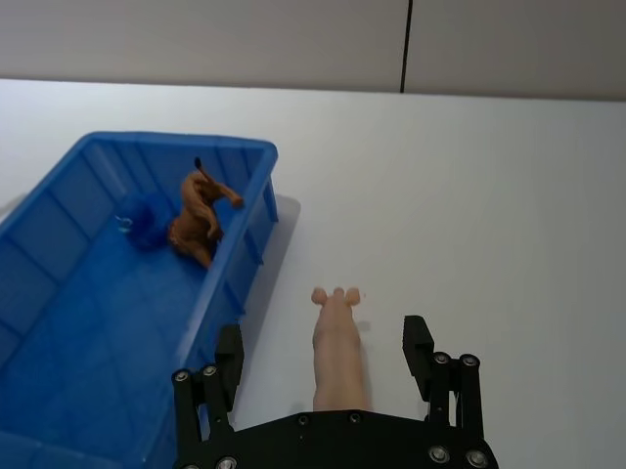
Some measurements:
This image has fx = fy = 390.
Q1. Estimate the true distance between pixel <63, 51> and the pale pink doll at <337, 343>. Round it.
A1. 0.56 meters

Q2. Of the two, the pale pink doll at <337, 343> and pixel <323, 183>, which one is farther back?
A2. pixel <323, 183>

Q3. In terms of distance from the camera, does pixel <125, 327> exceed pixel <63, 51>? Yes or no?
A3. no

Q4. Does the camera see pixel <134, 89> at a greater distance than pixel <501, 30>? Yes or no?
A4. yes

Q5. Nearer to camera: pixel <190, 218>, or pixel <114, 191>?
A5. pixel <190, 218>

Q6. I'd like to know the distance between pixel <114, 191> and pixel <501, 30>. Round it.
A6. 0.42 meters

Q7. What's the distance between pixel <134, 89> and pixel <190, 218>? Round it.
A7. 0.34 meters

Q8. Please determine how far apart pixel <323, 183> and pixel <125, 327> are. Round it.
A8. 0.21 meters

